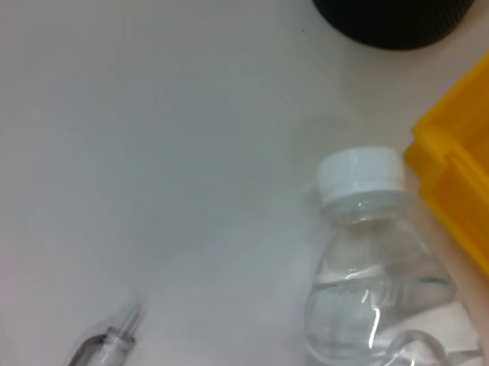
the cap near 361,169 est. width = 16 mm
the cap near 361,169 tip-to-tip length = 31 mm
